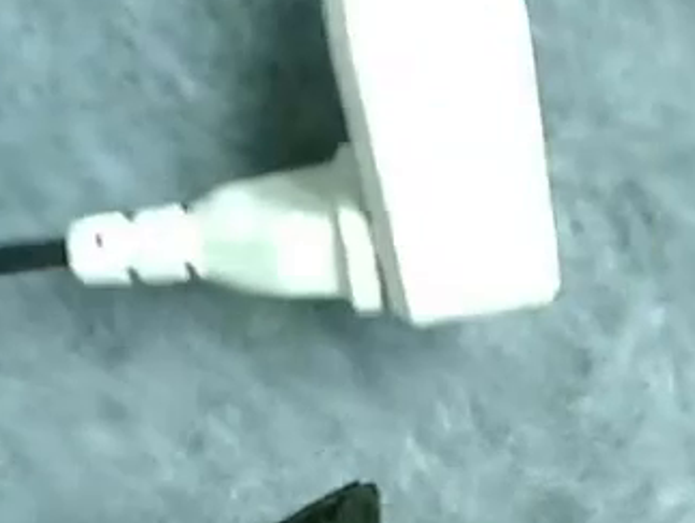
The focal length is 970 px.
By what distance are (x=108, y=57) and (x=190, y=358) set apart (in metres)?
0.044

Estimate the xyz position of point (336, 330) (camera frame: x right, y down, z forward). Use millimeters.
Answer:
(-2, 11, 148)

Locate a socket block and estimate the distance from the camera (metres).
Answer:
(431, 78), 0.106 metres

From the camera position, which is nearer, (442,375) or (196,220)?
(196,220)

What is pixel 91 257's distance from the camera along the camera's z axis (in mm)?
127

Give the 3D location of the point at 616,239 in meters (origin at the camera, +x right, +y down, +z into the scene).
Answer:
(0.041, -0.003, 0.146)

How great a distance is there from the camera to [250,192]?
0.417ft

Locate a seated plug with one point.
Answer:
[257, 244]

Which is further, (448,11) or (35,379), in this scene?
(35,379)

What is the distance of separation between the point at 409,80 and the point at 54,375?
75 mm

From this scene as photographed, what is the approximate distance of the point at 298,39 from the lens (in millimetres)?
139

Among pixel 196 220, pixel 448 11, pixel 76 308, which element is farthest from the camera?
pixel 76 308

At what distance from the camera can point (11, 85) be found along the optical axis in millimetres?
140

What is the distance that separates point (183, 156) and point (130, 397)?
38 millimetres

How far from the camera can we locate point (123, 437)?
152 millimetres

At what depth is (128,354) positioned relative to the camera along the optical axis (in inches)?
5.86

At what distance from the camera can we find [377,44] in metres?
0.105

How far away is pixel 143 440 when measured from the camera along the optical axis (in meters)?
0.152

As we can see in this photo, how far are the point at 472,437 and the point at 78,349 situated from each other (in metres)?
0.061
